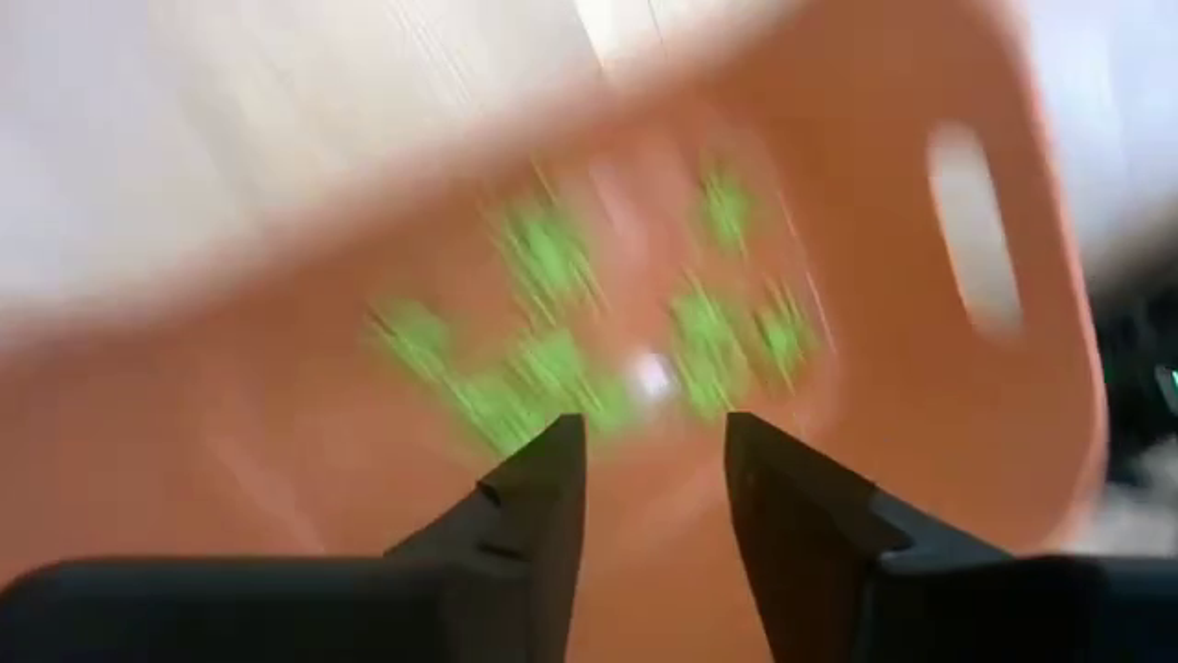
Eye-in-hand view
The depth at the lime-green spider at pixel (x=726, y=196) is 20.2 centimeters.
Along its longest axis, the lime-green spider at pixel (x=726, y=196) measures 2.6 centimeters.
